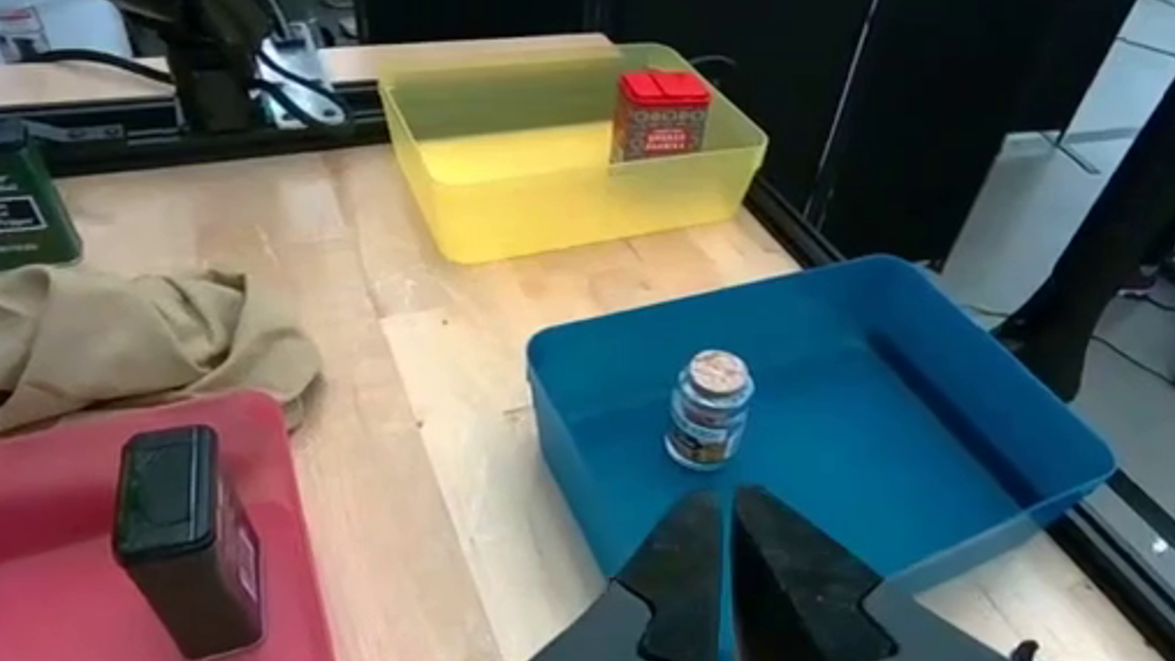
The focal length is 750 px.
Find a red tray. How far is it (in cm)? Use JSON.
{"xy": [38, 650], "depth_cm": 30.1}
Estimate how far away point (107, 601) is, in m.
0.318
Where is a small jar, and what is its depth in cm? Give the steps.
Position in the image: (714, 383)
Edges: (695, 469), (722, 352)
Apparent size = sqrt((722 - 695)^2 + (469 - 352)^2) = 120 px
Actual size ≈ 6.6 cm
Distance = focal length * actual size / apparent size = 750 * 6.6 / 120 = 41.2 cm
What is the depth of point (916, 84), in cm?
152.5
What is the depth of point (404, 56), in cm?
71.3
